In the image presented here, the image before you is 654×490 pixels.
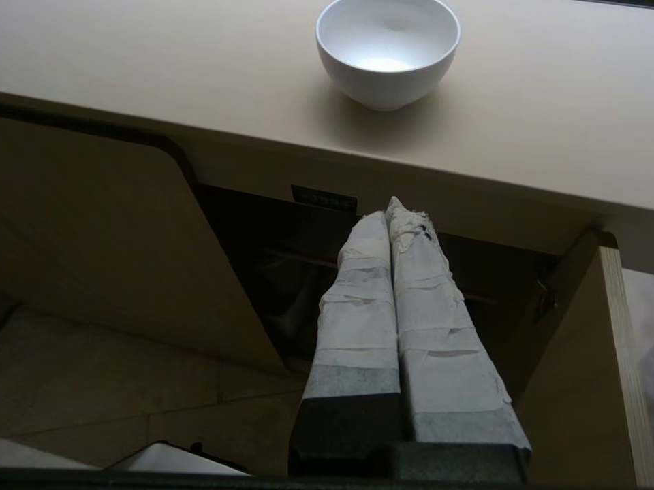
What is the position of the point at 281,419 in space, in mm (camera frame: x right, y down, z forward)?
(-115, 446, 1131)

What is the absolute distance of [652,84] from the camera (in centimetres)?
38.3

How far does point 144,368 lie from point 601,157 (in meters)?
1.22

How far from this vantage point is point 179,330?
40.74 inches

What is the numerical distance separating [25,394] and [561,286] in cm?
135.9

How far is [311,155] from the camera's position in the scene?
1.223ft

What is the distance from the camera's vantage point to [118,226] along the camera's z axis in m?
0.60

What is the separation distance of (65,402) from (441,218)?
121.1cm

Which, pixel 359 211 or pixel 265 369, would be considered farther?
pixel 265 369

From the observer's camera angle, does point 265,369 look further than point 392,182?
Yes

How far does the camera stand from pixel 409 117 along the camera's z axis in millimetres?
374

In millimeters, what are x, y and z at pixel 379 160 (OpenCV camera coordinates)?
(43, -68, 353)

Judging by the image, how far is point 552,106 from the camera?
37.4 cm

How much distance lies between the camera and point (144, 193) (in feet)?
1.64

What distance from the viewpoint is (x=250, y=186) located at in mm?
463

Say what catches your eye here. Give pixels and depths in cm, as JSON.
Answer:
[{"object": "dish", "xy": [387, 50], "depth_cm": 39.4}]

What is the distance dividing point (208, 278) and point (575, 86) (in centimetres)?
53.3
